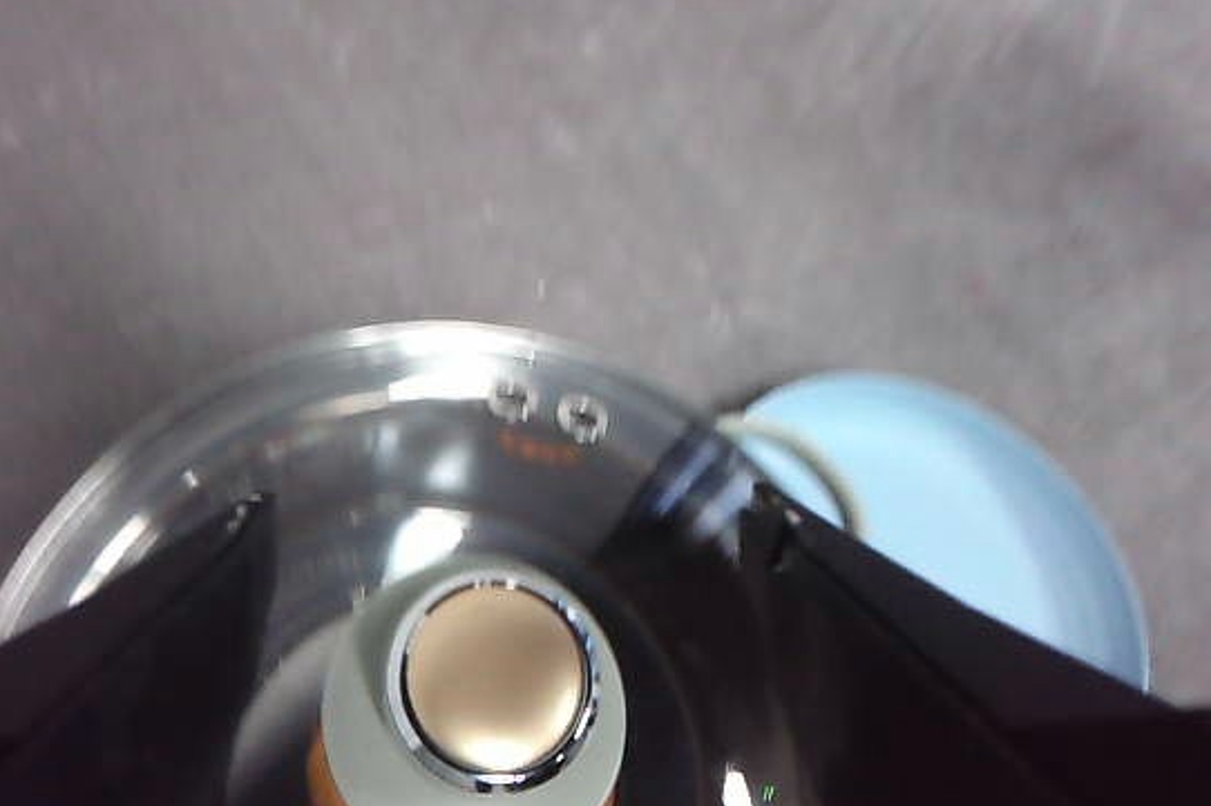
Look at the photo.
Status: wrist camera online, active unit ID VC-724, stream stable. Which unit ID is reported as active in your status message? VC-724
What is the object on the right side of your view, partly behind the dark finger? A light blue round dish or lid
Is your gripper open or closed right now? The gripper is open, with its two fingers spread apart.
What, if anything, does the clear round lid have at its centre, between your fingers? A round knob with a gold-coloured top
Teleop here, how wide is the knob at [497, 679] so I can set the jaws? Roughly 0.038 meters.
